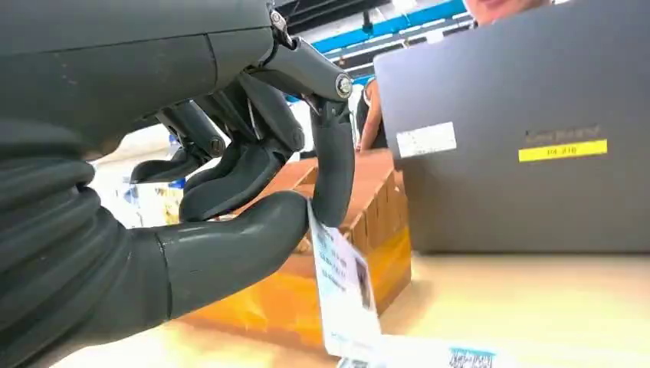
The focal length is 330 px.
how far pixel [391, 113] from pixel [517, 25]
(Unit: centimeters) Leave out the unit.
15.3

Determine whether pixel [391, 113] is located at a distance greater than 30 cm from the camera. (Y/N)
Y

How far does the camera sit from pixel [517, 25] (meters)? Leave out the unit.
0.324

